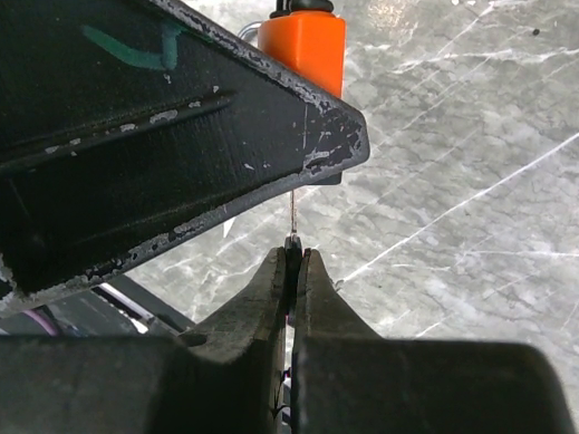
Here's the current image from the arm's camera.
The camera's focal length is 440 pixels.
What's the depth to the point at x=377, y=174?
The point at x=377, y=174 sits about 13.5 in away.
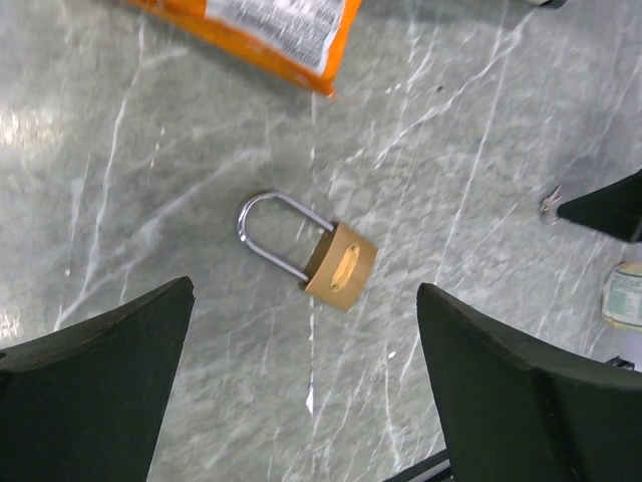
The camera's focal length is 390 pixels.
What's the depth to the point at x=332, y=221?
The point at x=332, y=221 sits about 11.8 in away.
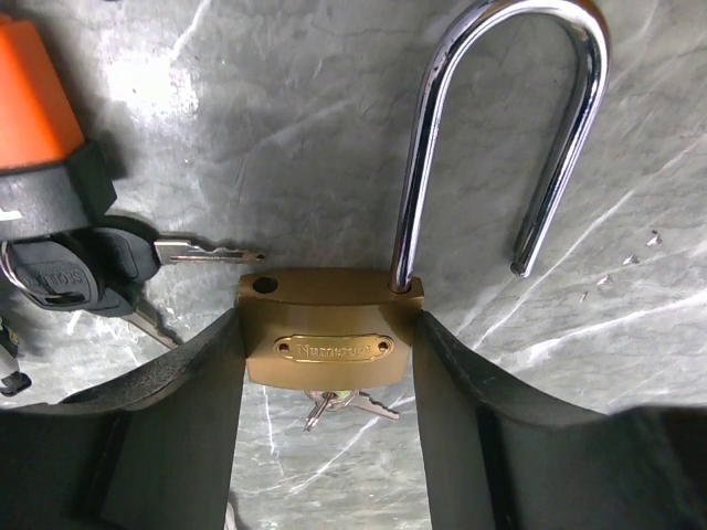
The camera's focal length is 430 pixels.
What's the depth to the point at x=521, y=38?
The point at x=521, y=38 sits about 3.8 in away.
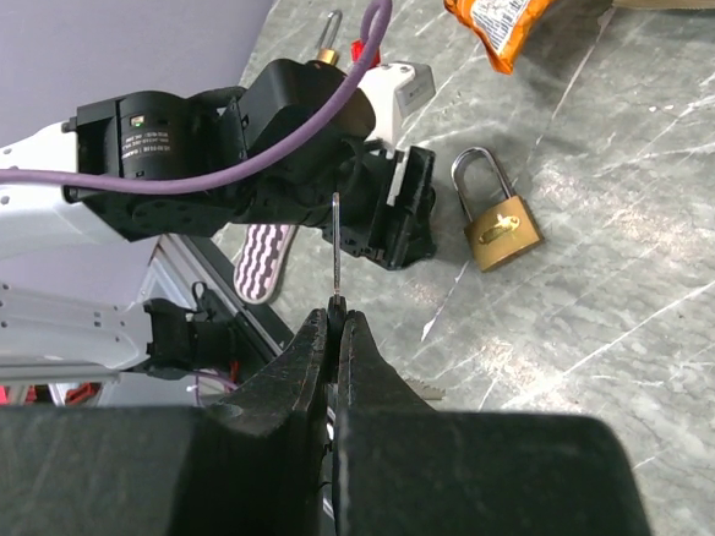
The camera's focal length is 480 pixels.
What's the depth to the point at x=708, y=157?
The point at x=708, y=157 sits about 12.8 in away.
